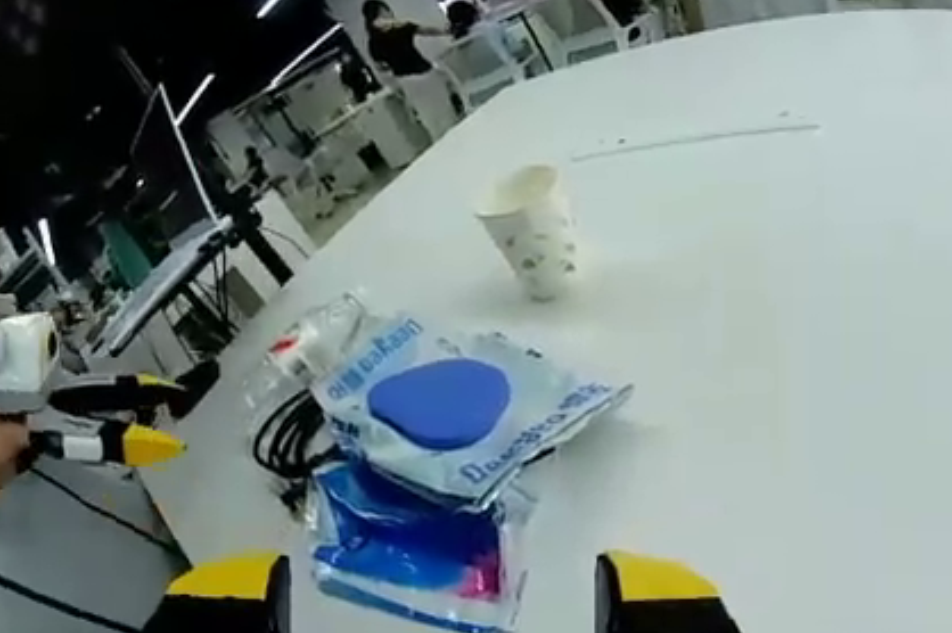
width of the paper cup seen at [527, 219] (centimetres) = 5.6
